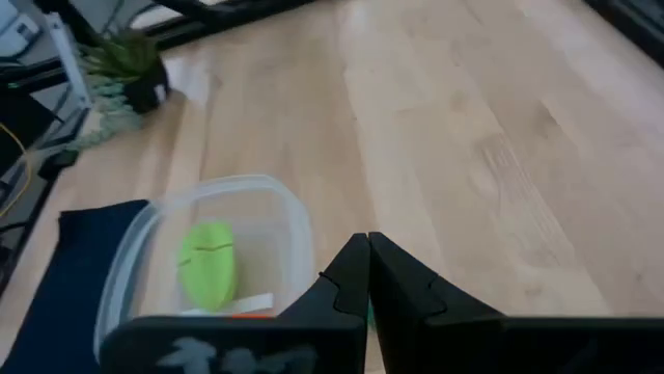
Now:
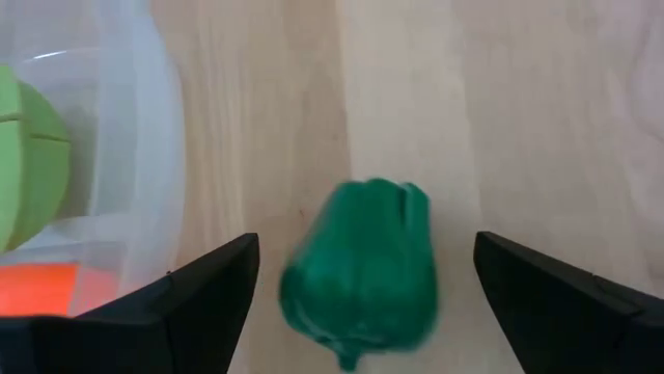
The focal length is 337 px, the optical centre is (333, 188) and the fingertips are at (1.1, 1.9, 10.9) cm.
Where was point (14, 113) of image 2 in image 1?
[230, 243]
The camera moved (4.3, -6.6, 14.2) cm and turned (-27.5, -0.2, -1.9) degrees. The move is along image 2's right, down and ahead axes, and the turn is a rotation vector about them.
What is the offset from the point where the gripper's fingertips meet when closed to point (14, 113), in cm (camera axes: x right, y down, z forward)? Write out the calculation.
Match in image 1: (230, 243)
Lens distortion: small
With the camera's turn undone = (230, 243) rotated by (27.5, 0.2, 1.9) degrees = (228, 73)
Shift in x = 228 - 14 = 214 px
Pixels from centre = 228 - 333 = -105 px
Depth = (focal length * move right - pixels from centre * move ahead) / shift = (337 * 4.3 - (-105) * 14.2) / 214 = (1449.1 - (-1491)) / 214 = 2940.1 / 214 = 13.7 cm
Right of the camera = (x - centre x) * depth / focal length = (14 - 333) * 13.7 / 337 = -13.0 cm
Down from the camera = (y - centre y) * depth / focal length = (113 - 188) * 13.7 / 337 = -3.0 cm
Offset = (right, down, depth) - fingertips = (-13.0, -3.0, 13.7) - (1.1, 1.9, 10.9) = (-14.1, -4.9, 2.8) cm
Between the fingers? no
